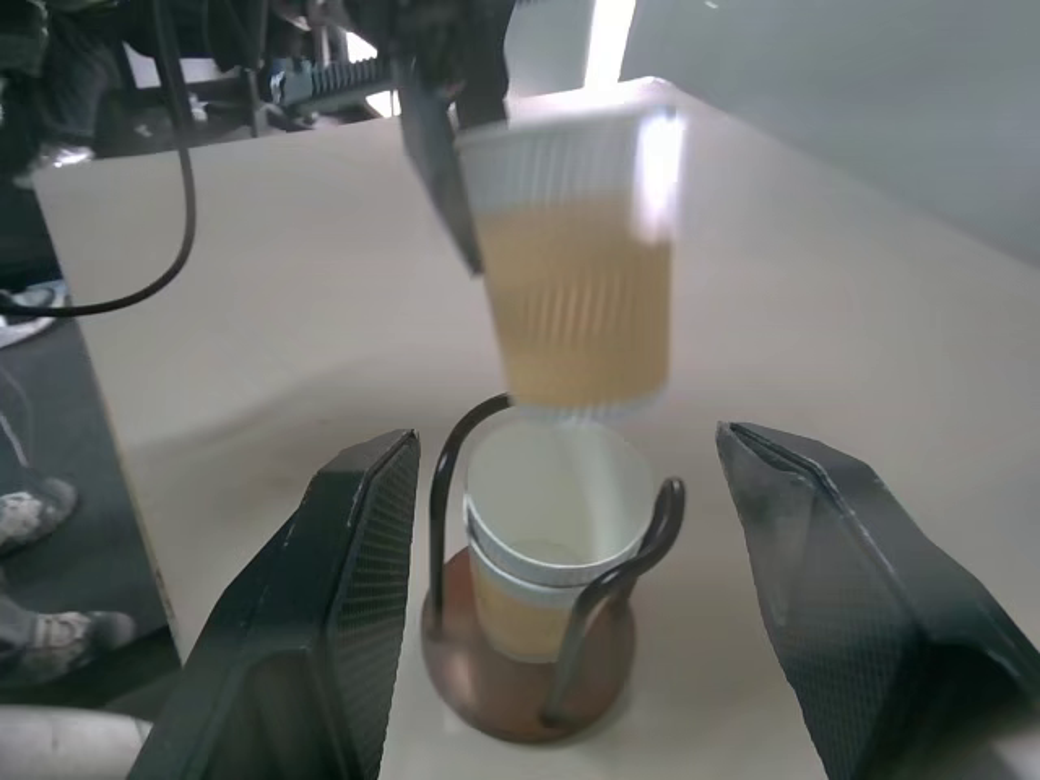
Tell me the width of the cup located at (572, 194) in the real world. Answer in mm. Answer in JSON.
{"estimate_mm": 55}

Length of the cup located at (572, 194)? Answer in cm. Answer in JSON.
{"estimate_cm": 8.9}

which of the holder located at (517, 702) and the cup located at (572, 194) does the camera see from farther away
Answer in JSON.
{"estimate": "holder"}

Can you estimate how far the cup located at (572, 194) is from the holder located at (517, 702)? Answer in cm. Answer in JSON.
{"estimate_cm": 22.2}

